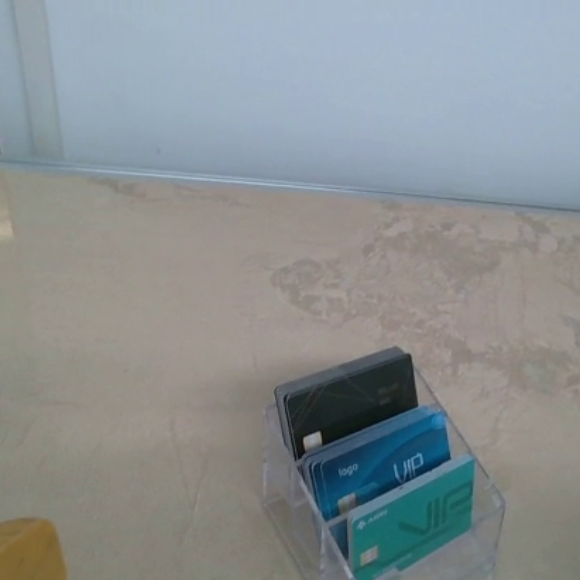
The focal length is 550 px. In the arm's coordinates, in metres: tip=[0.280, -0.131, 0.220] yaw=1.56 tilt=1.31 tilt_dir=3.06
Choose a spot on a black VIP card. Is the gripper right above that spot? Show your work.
Black VIP card: at (328, 405)
Where the gripper would land: below the image
Offset right in the image: about 0.031 m
Offset up in the image: about 0.151 m
Image right, in the arm's axes = (cos(yaw), sin(yaw)) = (cos(1.56), sin(1.56)) = (0.011, 1.000)
Image up, in the arm's axes = (-sin(yaw), cos(yaw)) = (-1.000, 0.011)
Move = offset right * image right + offset up * image up = 0.031 * (0.011, 1.000) + 0.151 * (-1.000, 0.011) = (-0.151, 0.033) m
Goal = tip + move = (0.280, -0.131) + (-0.151, 0.033) = (0.129, -0.098) m
Length of the move = sqrt((-0.151)^2 + 0.033^2) = 0.155 m
Lined up (within 0.02 m)? 0.155 >= 0.02, so no
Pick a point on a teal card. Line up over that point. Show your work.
Teal card: at (407, 522)
Where the gripper would land: below the image
Offset right in the image: about 0.080 m
Offset up in the image: about 0.103 m
Image right, in the arm's axes = (cos(yaw), sin(yaw)) = (cos(1.56), sin(1.56)) = (0.011, 1.000)
Image up, in the arm's axes = (-sin(yaw), cos(yaw)) = (-1.000, 0.011)
Move = offset right * image right + offset up * image up = 0.080 * (0.011, 1.000) + 0.103 * (-1.000, 0.011) = (-0.102, 0.081) m
Goal = tip + move = (0.280, -0.131) + (-0.102, 0.081) = (0.178, -0.050) m
Length of the move = sqrt((-0.102)^2 + 0.081^2) = 0.130 m
Lined up already (within 0.02 m)? 0.130 >= 0.02, so no
